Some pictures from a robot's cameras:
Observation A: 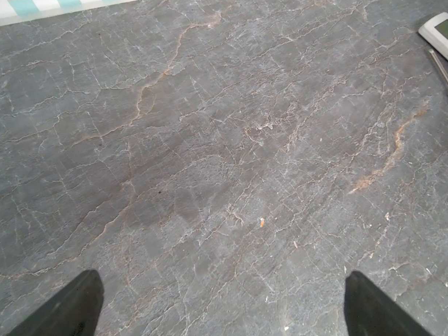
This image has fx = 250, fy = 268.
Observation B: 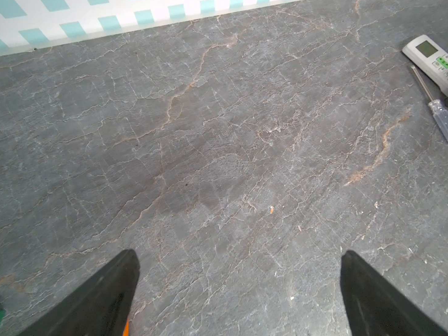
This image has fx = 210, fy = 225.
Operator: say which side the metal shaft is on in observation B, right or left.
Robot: right
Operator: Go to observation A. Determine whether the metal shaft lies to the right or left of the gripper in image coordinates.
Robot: right
